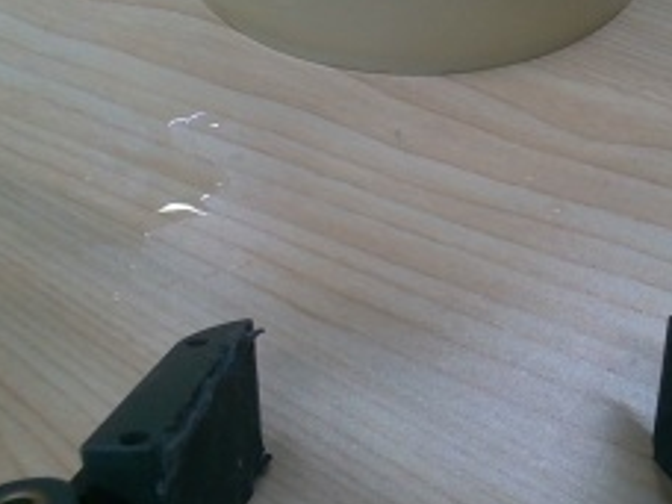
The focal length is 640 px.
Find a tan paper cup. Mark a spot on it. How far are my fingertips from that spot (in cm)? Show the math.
Where the fingertips would meet: at (456, 352), depth ~ 11.2 cm
Tan paper cup: at (378, 16), depth ~ 14.0 cm
Forward = object depth - fingertip depth = 14.0 - 11.2 = 2.8 cm
Right of the fingertips ~ -1.5 cm
Down from the fingertips ~ -7.2 cm
Distance = sqrt(forward**2 + right**2 + down**2) = sqrt(2.8**2 + (-1.5)**2 + (-7.2)**2) = 7.9 cm
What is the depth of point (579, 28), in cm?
15.5
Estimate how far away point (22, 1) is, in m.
0.17
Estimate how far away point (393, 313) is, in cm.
11.9
